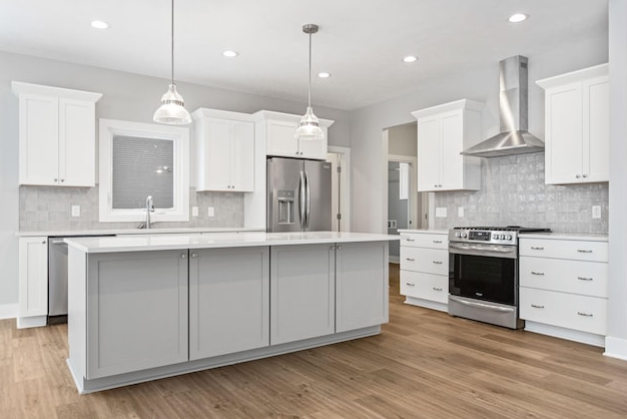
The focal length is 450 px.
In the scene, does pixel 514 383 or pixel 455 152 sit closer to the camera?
pixel 514 383

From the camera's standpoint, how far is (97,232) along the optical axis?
14.6 feet

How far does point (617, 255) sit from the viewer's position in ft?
10.8

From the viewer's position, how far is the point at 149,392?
263 cm

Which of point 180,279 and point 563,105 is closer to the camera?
point 180,279

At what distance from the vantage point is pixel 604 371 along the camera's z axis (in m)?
2.99

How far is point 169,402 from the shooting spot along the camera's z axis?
8.16 ft

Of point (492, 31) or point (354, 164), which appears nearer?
point (492, 31)

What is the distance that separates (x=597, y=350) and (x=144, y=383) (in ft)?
10.9

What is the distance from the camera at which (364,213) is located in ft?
22.4

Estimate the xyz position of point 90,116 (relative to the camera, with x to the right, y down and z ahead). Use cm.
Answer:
(-228, -95, 458)

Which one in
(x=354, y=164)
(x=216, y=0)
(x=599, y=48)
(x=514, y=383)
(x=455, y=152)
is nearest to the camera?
(x=514, y=383)

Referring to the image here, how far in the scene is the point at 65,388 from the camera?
269cm

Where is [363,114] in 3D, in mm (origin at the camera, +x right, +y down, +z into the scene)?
(752, -1436, 6787)

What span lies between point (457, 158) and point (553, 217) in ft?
3.73

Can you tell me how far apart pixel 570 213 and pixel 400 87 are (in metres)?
2.59

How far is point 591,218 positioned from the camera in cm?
406

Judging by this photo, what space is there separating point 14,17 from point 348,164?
4547 millimetres

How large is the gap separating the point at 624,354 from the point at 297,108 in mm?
4842

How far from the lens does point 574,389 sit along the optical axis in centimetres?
267

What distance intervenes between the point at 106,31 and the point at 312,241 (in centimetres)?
269

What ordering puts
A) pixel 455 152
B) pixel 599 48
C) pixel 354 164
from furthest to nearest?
pixel 354 164, pixel 455 152, pixel 599 48

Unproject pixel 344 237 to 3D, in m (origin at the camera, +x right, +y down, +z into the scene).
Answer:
(0.24, 0.22, 3.52)
